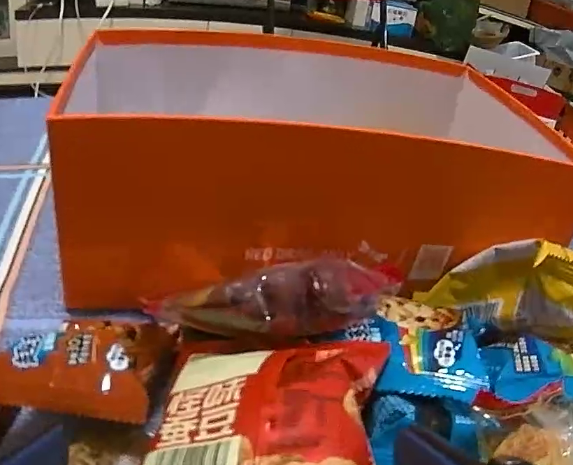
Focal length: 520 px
Is the surface at x=48, y=279 at a shallower depth than the surface at x=523, y=84? Yes.
Out of the surface at x=269, y=322 and the surface at x=119, y=359, which is closer in? Answer in a sentence. In the comparison between the surface at x=269, y=322 and the surface at x=119, y=359, the closer to the camera is the surface at x=119, y=359.
What is the depth value of the surface at x=35, y=140? Answer in a sentence. The surface at x=35, y=140 has a depth from the camera of 39.4 cm.
